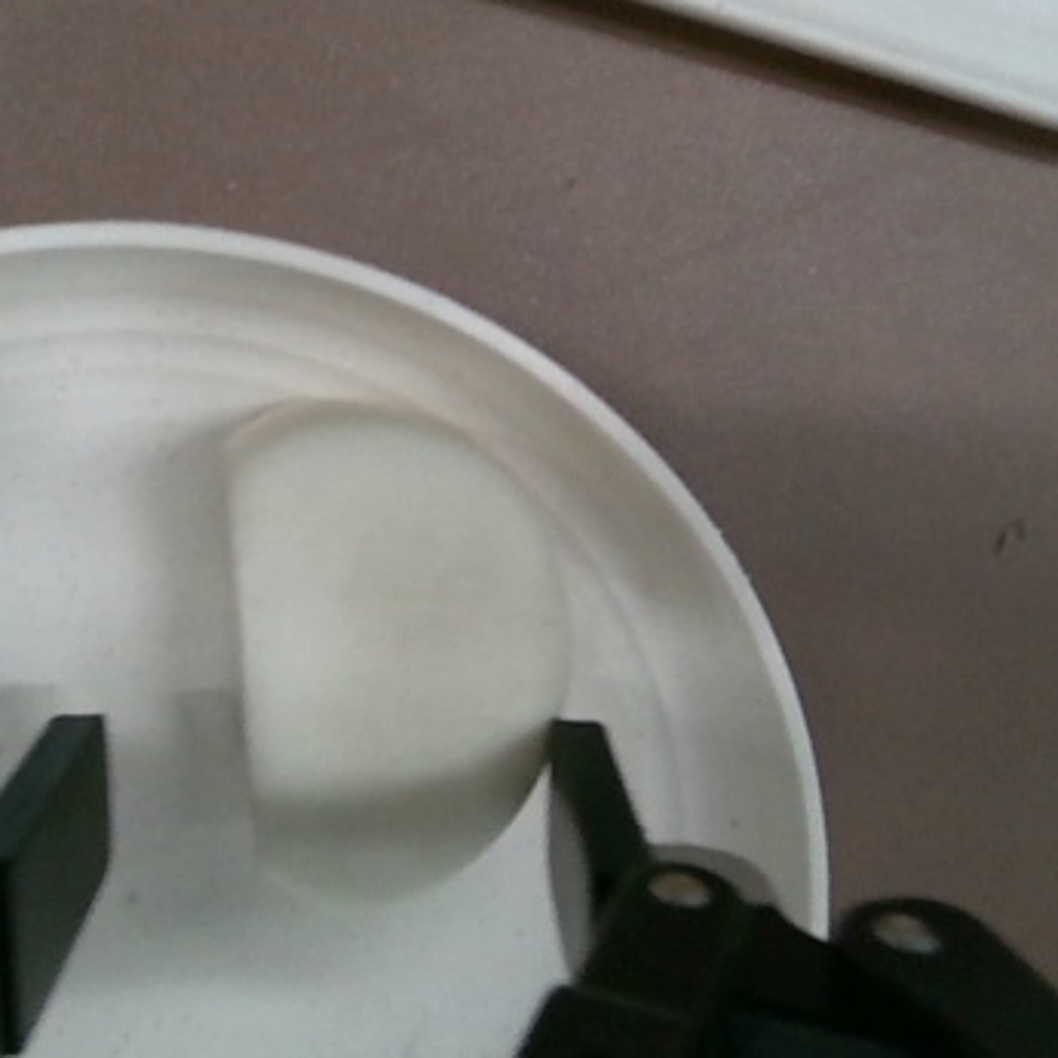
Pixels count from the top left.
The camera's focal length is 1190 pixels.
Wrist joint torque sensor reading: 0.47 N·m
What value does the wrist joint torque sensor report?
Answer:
0.47 N·m
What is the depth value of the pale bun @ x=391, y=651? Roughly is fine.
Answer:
About 14 cm.
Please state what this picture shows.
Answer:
The picture shows a pale, rounded object with one straight side lying in a white round dish, with dark gripper fingers in the foreground.
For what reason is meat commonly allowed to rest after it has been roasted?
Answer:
Resting helps the meat retain its juices when it is carved.
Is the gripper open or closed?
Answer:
The gripper is open.
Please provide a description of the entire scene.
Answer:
A white round dish with a raised rim rests on a brownish surface and holds a smooth, pale object with a rounded outline. Two dark gripper fingers and part of their mechanism appear along the lower part of the view. The edge of another white item is visible in the upper right corner.
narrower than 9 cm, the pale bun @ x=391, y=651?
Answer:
Yep.
